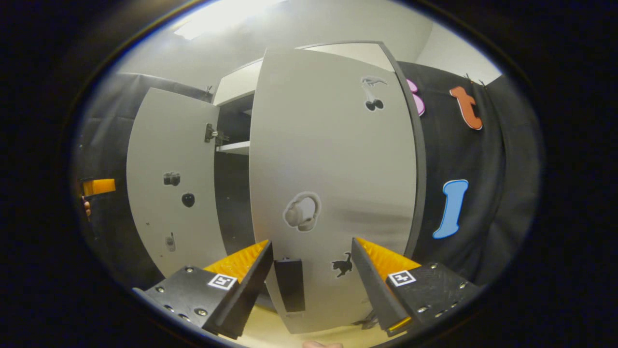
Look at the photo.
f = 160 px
<question>Determine whether point (x=220, y=183) is positioned at a distance of less than 55 centimeters from the camera. Reply YES or NO.</question>
<answer>YES.</answer>
<question>Estimate the distance between the camera and point (x=403, y=245). Measure in cm.</question>
<answer>19.4 centimeters.</answer>
<question>Range to point (x=344, y=119)? Measure in cm.</question>
<answer>17.2 centimeters.</answer>
<question>Along the viewing direction, how far away is point (x=197, y=143)? Measure in cm.</question>
<answer>33.3 centimeters.</answer>
<question>Estimate the real-world distance between point (x=220, y=183) and point (x=344, y=119). Measure in cm.</question>
<answer>43.8 centimeters.</answer>
<question>What is the true 3D distance from point (x=376, y=78) to point (x=197, y=143)? Measure in cm.</question>
<answer>44.8 centimeters.</answer>
<question>Estimate how far point (x=375, y=193) lies from point (x=403, y=245) in the physical scene. Measure in cm.</question>
<answer>12.2 centimeters.</answer>
<question>How far away does point (x=376, y=78) sit from the point where this was shot? Measure in cm.</question>
<answer>18.4 centimeters.</answer>
